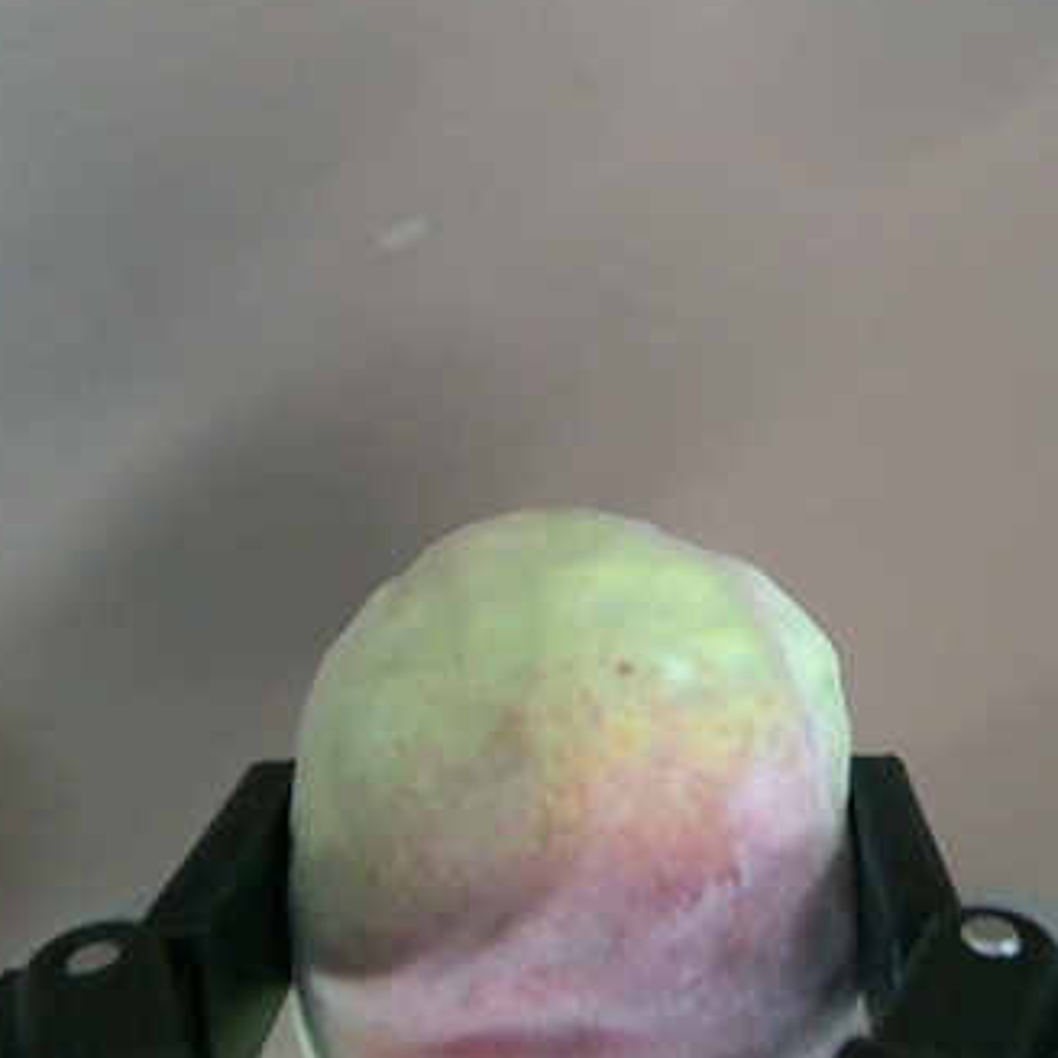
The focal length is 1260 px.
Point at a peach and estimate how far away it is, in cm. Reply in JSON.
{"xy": [574, 862], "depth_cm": 12.5}
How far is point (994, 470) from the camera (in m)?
0.381
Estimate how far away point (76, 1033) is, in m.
0.099
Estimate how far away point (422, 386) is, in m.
0.334
